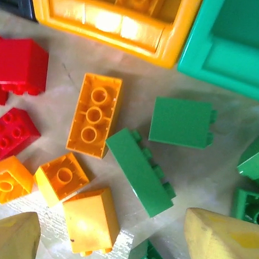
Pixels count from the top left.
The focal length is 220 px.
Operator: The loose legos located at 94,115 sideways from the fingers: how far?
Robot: left 1.3 centimetres
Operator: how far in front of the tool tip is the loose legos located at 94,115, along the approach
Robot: around 10.1 centimetres
